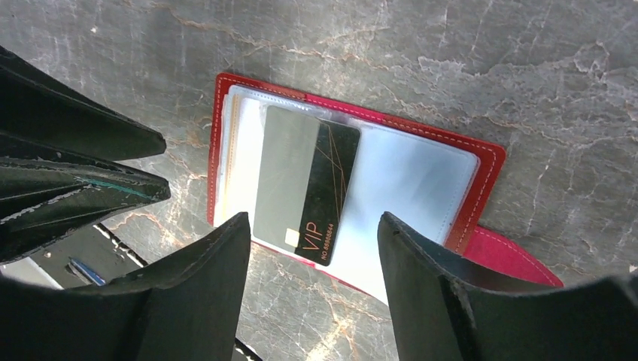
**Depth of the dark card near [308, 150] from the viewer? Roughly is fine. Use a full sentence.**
The distance from the camera to the dark card near [308, 150] comes out to 18 centimeters.

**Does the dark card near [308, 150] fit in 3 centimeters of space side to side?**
nope

